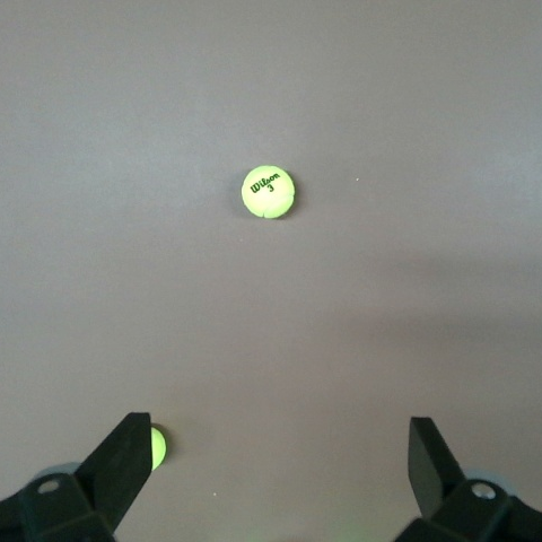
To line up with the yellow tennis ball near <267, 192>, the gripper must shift left.
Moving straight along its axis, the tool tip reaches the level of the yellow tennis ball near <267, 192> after 40.3 centimeters.
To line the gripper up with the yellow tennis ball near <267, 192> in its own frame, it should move 4.3 centimeters to the left and 13.3 centimeters up.
